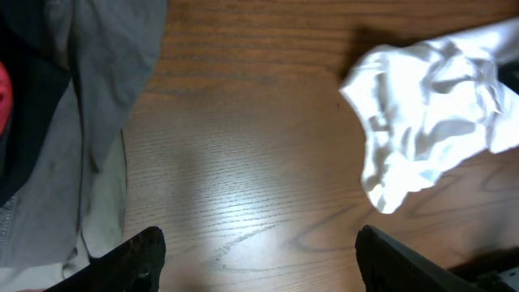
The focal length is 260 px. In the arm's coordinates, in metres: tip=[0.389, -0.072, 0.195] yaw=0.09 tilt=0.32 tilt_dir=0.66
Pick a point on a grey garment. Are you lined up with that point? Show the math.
Grey garment: pixel (105, 32)
Spot straight below the gripper: (210, 125)
Gap right in the picture ≈ -0.082 m
Gap up in the picture ≈ 0.088 m
Picture right, in the arm's axes = (cos(yaw), sin(yaw)) = (cos(0.09), sin(0.09)) = (0.996, 0.090)
Picture up, in the arm's axes = (-sin(yaw), cos(yaw)) = (-0.090, 0.996)
Move = gap right * picture right + gap up * picture up = -0.082 * (0.996, 0.090) + 0.088 * (-0.090, 0.996) = (-0.090, 0.080) m
New position = tip + move = (0.389, -0.072) + (-0.090, 0.080) = (0.299, 0.008) m
Length of the move = sqrt((-0.090)^2 + 0.080^2) = 0.120 m
Lined up (within 0.02 m)? 0.120 >= 0.02, so no
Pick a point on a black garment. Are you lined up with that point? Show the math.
Black garment: pixel (40, 80)
Spot straight below the gripper: (210, 125)
Gap right in the picture ≈ -0.110 m
Gap up in the picture ≈ 0.051 m
Picture right, in the arm's axes = (cos(yaw), sin(yaw)) = (cos(0.09), sin(0.09)) = (0.996, 0.090)
Picture up, in the arm's axes = (-sin(yaw), cos(yaw)) = (-0.090, 0.996)
Move = gap right * picture right + gap up * picture up = -0.110 * (0.996, 0.090) + 0.051 * (-0.090, 0.996) = (-0.114, 0.041) m
New position = tip + move = (0.389, -0.072) + (-0.114, 0.041) = (0.275, -0.031) m
Length of the move = sqrt((-0.114)^2 + 0.041^2) = 0.121 m
Lined up (within 0.02 m)? 0.121 >= 0.02, so no
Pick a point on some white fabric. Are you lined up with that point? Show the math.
White fabric: pixel (435, 106)
Spot straight below the gripper: (210, 125)
Gap right in the picture ≈ 0.276 m
Gap up in the picture ≈ 0.017 m
Picture right, in the arm's axes = (cos(yaw), sin(yaw)) = (cos(0.09), sin(0.09)) = (0.996, 0.090)
Picture up, in the arm's axes = (-sin(yaw), cos(yaw)) = (-0.090, 0.996)
Move = gap right * picture right + gap up * picture up = 0.276 * (0.996, 0.090) + 0.017 * (-0.090, 0.996) = (0.273, 0.042) m
New position = tip + move = (0.389, -0.072) + (0.273, 0.042) = (0.662, -0.030) m
Length of the move = sqrt(0.273^2 + 0.042^2) = 0.276 m
Lined up (within 0.02 m)? 0.276 >= 0.02, so no
